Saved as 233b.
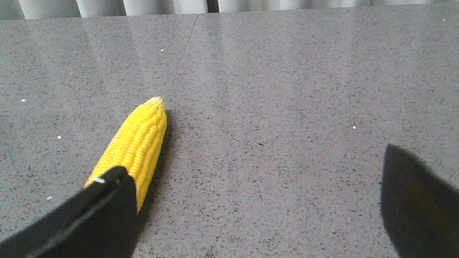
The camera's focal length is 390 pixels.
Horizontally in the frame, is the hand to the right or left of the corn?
right
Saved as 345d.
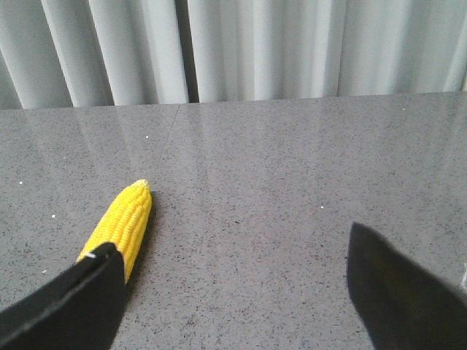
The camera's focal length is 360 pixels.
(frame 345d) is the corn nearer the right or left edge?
left
